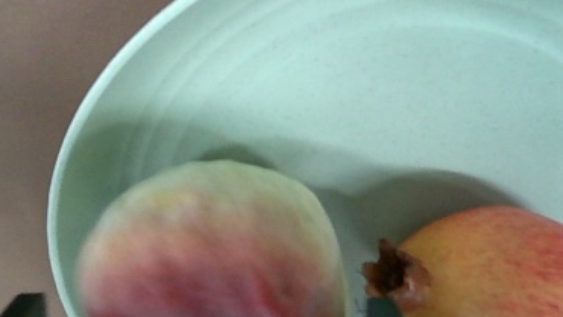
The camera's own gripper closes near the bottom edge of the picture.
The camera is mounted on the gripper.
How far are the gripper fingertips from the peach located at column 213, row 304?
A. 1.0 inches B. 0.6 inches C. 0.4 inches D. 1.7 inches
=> A
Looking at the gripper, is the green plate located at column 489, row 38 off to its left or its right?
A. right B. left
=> A
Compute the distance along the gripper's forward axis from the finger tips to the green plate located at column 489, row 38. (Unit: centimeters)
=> 1.3 centimeters.
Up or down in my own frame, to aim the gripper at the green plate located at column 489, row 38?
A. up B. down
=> A
